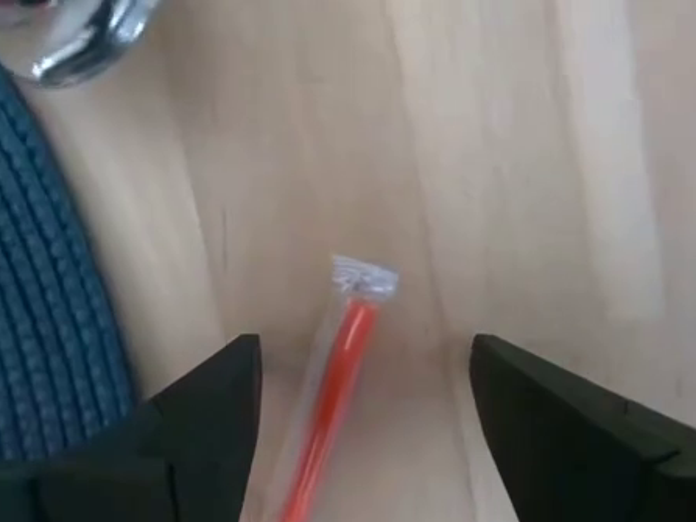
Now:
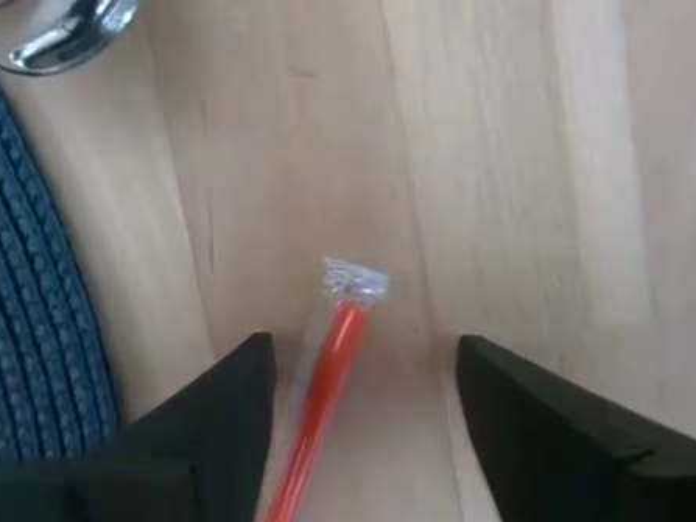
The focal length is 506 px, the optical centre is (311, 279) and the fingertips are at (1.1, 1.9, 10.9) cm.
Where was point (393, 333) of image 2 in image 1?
[409, 331]
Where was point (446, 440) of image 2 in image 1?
[458, 437]
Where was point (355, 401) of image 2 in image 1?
[367, 398]
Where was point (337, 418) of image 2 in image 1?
[349, 415]
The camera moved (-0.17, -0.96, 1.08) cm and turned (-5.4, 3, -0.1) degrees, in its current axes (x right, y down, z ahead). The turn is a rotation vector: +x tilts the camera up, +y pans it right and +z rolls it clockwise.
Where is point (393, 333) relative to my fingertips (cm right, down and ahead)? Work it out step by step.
In image 1: (409, 331)
Lens distortion: small
Corrected for the turn = (409, 331) rotated by (5.4, -3, 0.1) degrees = (381, 283)
Shift in y = 283 - 333 = -50 px
Pixels from centre = 283 - 279 = 4 px
Depth = (focal length * move down - pixels from centre * move ahead) / shift = (506 * (-0.96) - 4 * 1.08) / (-50) = (-485.76 - 4.32) / (-50) = -490.08 / (-50) = 9.8 cm
Right of the camera = (x - centre x) * depth / focal length = (393 - 311) * 9.8 / 506 = 1.6 cm
Down from the camera = (y - centre y) * depth / focal length = (333 - 279) * 9.8 / 506 = 1.0 cm
Offset = (right, down, depth) - fingertips = (1.6, 1.0, 9.8) - (1.1, 1.9, 10.9) = (0.5, -0.9, -1.1) cm
Would closing now pinch that exact spot? maybe
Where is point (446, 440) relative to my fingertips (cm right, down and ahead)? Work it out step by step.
In image 1: (458, 437)
Lens distortion: small
Corrected for the turn = (458, 437) rotated by (5.4, -3, 0.1) degrees = (426, 384)
Shift in y = 384 - 440 = -56 px
Pixels from centre = 384 - 279 = 105 px
Depth = (focal length * move down - pixels from centre * move ahead) / shift = (506 * (-0.96) - 105 * 1.08) / (-56) = (-485.76 - 113.4) / (-56) = -599.16 / (-56) = 10.7 cm
Right of the camera = (x - centre x) * depth / focal length = (446 - 311) * 10.7 / 506 = 2.9 cm
Down from the camera = (y - centre y) * depth / focal length = (440 - 279) * 10.7 / 506 = 3.4 cm
Offset = (right, down, depth) - fingertips = (2.9, 3.4, 10.7) - (1.1, 1.9, 10.9) = (1.8, 1.5, -0.2) cm
Would closing now pinch that exact spot? maybe
